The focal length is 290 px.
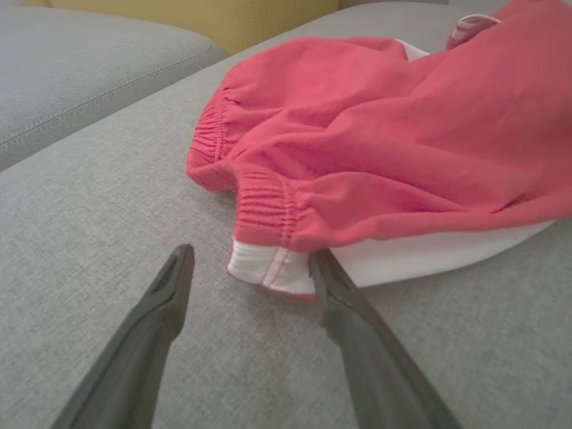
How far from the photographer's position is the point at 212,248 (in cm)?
13.7

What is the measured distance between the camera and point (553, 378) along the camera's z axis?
110mm

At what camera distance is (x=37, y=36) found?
503 mm

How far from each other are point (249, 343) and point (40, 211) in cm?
15.4

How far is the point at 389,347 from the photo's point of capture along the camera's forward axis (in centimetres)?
6.7

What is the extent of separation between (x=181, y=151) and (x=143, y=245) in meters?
0.081

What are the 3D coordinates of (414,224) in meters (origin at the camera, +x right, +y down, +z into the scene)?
(0.049, 0.004, 0.118)

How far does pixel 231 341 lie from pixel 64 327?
7.2 cm

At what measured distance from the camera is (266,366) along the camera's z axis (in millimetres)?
103

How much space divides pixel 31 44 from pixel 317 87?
59.3 centimetres

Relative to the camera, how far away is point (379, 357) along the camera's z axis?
66 millimetres

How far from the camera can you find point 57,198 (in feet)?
0.547

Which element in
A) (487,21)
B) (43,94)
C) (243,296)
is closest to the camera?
(243,296)

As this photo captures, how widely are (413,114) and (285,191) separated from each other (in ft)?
0.236

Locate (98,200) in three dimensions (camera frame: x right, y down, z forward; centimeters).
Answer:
(-11.2, -0.9, 16.2)

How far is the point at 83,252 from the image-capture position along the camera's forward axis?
0.444ft

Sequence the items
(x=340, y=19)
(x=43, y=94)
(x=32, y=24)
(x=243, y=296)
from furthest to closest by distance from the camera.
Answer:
(x=32, y=24), (x=340, y=19), (x=43, y=94), (x=243, y=296)

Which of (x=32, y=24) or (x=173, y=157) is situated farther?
(x=32, y=24)

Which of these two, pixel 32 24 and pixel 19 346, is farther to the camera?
pixel 32 24

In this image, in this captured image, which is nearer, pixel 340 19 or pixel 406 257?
pixel 406 257

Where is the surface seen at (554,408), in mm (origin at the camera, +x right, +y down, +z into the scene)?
(93, 67, 103)

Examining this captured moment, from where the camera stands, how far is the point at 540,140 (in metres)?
0.146

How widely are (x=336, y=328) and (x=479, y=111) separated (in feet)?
0.388
